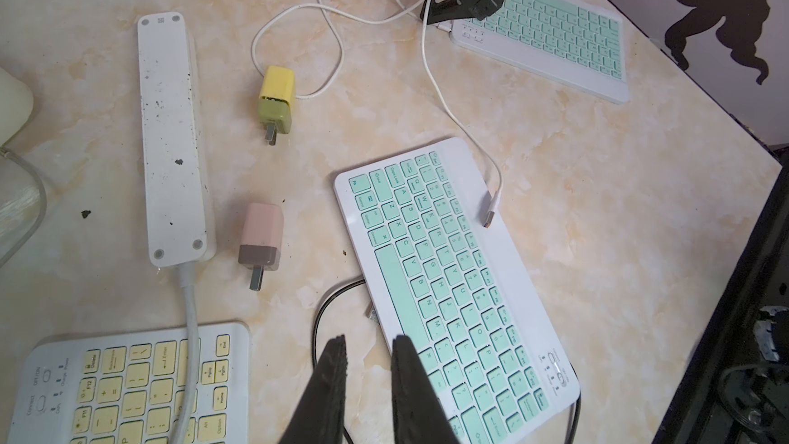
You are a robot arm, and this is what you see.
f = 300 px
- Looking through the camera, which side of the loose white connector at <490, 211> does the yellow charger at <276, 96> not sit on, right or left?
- Right
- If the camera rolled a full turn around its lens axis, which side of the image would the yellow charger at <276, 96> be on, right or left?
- Left
